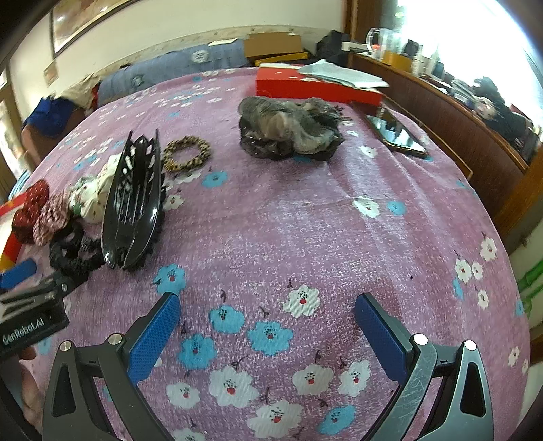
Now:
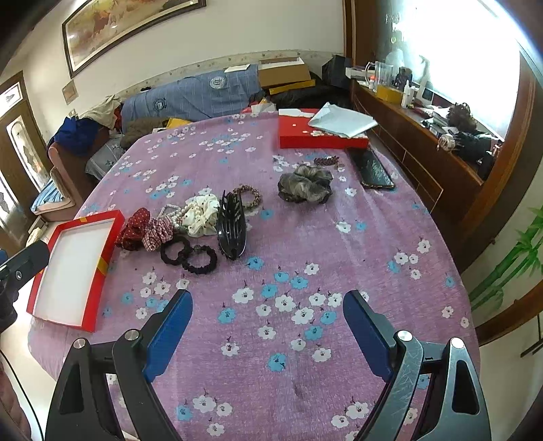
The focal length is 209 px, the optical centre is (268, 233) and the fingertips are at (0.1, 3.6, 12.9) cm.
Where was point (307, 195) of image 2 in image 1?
[294, 134]
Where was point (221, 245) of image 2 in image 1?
[103, 238]
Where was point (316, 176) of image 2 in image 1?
[311, 111]
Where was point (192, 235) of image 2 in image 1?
[85, 219]
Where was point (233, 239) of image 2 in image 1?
[128, 226]
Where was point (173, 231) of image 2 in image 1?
[68, 213]
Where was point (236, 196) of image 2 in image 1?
[153, 143]
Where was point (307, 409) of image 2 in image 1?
out of view
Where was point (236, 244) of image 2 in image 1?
[131, 236]
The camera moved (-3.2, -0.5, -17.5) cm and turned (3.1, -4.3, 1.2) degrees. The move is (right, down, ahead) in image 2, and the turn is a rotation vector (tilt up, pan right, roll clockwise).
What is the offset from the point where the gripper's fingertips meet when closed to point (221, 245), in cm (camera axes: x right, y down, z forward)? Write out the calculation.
Same point in image 1: (103, 238)
Lens distortion: too large to triangulate
Depth by eye ≈ 28.6 cm
Right of the camera ≈ -6.6 cm
Down from the camera ≈ 1.6 cm
From the fingertips = (right, down, depth) - fingertips = (-6.6, 1.6, 28.6) - (0.1, 3.6, 12.9) = (-6.7, -2.0, 15.7) cm
Between the fingers? no
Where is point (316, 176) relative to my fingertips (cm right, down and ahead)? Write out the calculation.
Same point in image 1: (311, 111)
Lens distortion: too large to triangulate
Depth by eye ≈ 34.5 cm
Right of the camera ≈ 8.3 cm
Down from the camera ≈ -9.9 cm
From the fingertips = (right, down, depth) - fingertips = (8.3, -9.9, 34.5) - (0.1, 3.6, 12.9) = (8.2, -13.5, 21.6) cm
Between the fingers? no
